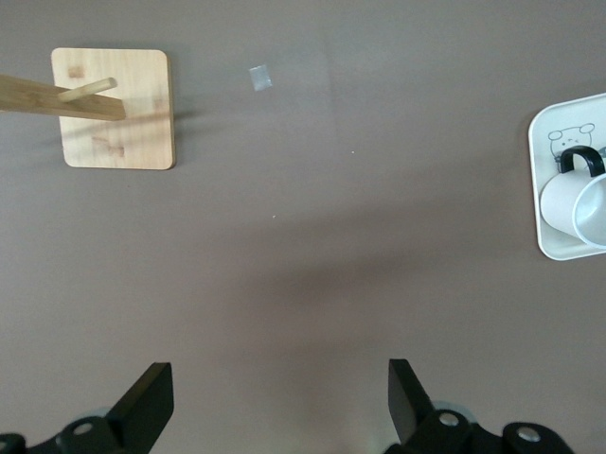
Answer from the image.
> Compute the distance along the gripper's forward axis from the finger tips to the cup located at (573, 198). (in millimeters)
286 millimeters
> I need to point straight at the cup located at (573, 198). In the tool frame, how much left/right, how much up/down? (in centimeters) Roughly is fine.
33 centimeters right and 8 centimeters up
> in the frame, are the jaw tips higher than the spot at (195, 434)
yes
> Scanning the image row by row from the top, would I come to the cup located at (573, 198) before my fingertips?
yes
